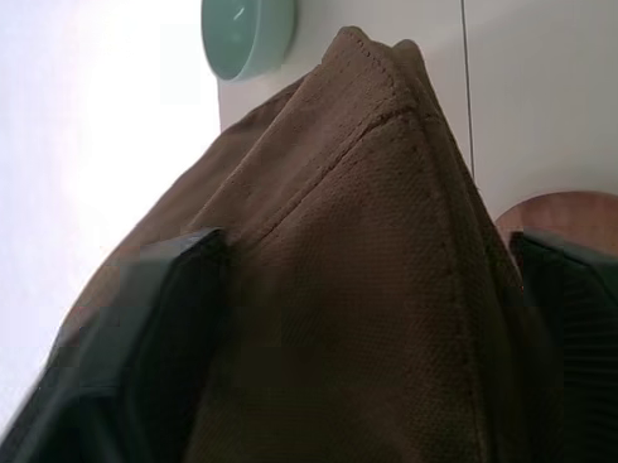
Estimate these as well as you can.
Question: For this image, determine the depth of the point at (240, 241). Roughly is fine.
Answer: 0.10 meters

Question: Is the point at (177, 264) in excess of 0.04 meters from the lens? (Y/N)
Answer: Y

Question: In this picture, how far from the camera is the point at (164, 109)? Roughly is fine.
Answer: 0.71 meters

